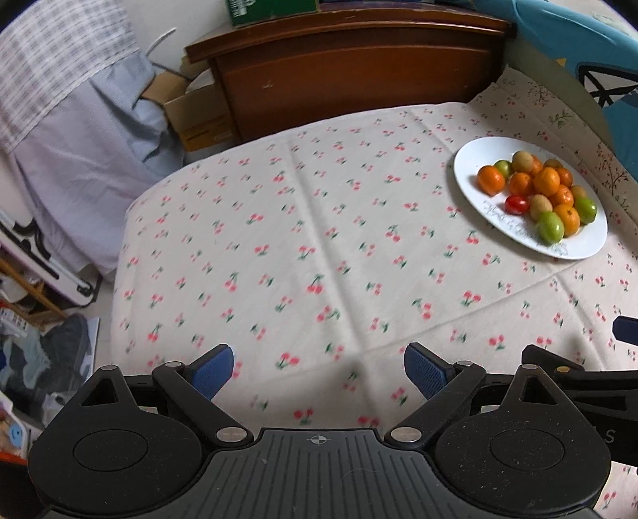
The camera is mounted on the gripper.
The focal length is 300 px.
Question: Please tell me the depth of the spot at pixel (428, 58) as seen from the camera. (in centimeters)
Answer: approx. 33.4 cm

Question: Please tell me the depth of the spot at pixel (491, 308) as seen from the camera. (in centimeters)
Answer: approx. 20.8 cm

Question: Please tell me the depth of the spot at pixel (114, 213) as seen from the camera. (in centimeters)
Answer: approx. 49.8 cm

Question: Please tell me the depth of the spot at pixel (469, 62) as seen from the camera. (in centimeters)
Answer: approx. 33.2 cm

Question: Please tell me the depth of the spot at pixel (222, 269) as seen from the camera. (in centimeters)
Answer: approx. 26.6 cm

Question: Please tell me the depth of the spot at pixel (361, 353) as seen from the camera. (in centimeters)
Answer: approx. 20.6 cm

